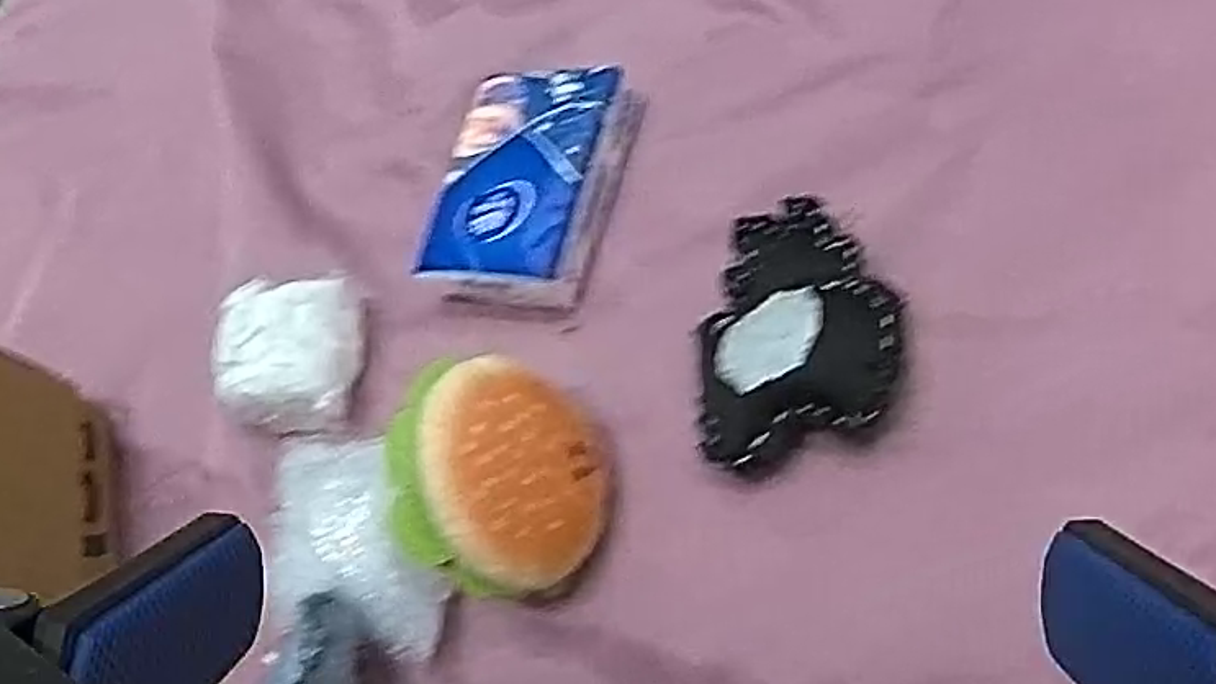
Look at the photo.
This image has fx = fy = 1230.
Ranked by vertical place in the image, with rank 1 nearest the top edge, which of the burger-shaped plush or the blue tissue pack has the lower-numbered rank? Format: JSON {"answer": "the blue tissue pack"}
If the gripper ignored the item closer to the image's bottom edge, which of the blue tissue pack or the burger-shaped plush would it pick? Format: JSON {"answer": "the blue tissue pack"}
